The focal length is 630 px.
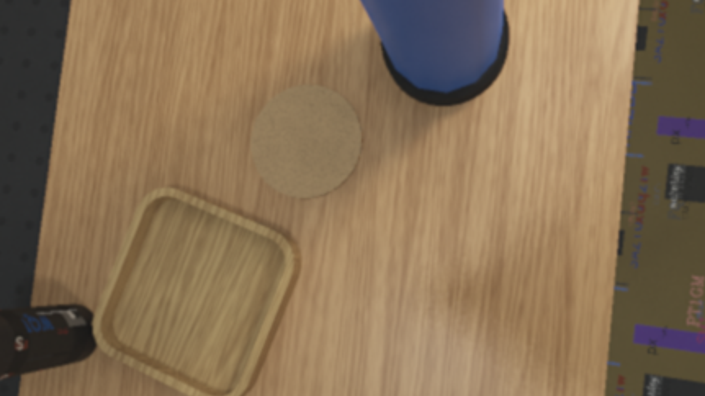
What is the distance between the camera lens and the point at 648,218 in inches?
40.19

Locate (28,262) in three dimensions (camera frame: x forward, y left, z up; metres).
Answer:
(0.516, 0.262, -0.053)

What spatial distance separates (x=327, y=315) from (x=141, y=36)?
0.879 feet

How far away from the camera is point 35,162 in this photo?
0.524 m

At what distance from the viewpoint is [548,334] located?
1.376 feet

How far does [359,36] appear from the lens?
0.474m

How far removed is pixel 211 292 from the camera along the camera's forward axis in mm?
473

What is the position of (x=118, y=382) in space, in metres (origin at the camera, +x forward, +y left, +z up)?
(0.485, 0.180, -0.142)

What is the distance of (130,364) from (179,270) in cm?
7.6

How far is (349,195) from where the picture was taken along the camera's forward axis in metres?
0.461

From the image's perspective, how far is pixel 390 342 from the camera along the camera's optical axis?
442 millimetres

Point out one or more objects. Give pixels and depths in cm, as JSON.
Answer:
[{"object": "tray", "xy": [197, 295], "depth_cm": 47.5}]

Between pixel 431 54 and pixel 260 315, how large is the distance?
0.749ft

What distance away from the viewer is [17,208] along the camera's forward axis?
0.523 m
